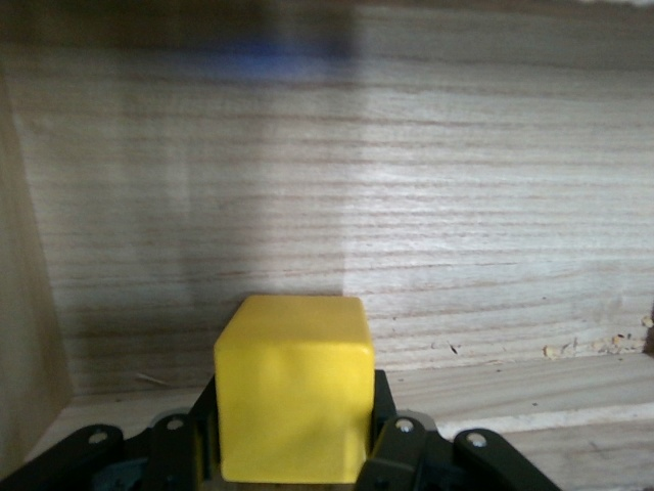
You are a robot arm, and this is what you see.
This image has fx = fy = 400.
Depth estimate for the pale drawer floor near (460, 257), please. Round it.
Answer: 0.18 metres.
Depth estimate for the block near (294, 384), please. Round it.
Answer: 0.13 metres.
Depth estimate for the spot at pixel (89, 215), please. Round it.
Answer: 0.16 metres.
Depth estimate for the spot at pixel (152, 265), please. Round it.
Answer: 0.17 metres.
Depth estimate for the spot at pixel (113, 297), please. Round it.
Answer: 0.17 metres.
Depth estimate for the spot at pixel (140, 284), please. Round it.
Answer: 0.17 metres.
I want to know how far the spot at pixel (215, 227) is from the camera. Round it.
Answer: 0.17 metres.
